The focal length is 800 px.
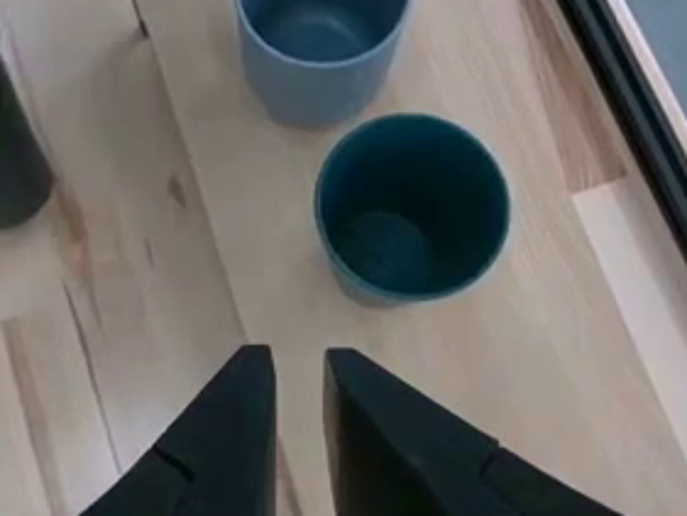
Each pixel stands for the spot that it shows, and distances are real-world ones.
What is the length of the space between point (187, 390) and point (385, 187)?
0.168m

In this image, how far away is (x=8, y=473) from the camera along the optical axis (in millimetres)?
447

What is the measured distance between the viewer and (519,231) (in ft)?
1.503

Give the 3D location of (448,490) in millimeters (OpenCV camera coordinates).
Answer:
(9, 20, 71)

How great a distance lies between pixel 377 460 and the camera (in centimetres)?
8.5

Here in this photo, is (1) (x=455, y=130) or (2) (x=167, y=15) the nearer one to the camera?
(1) (x=455, y=130)

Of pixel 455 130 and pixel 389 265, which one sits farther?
pixel 389 265

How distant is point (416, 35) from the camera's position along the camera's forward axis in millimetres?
480

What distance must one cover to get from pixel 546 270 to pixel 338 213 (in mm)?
121

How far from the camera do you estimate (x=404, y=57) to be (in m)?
0.476

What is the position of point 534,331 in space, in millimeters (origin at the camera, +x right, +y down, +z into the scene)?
(101, 39, 446)

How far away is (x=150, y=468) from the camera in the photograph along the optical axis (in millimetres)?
69

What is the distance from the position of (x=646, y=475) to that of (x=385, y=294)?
0.579ft

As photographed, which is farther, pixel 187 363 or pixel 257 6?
pixel 187 363

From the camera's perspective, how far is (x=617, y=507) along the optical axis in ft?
1.402

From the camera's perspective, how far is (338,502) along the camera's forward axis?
10.1 centimetres

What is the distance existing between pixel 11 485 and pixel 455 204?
0.298 meters
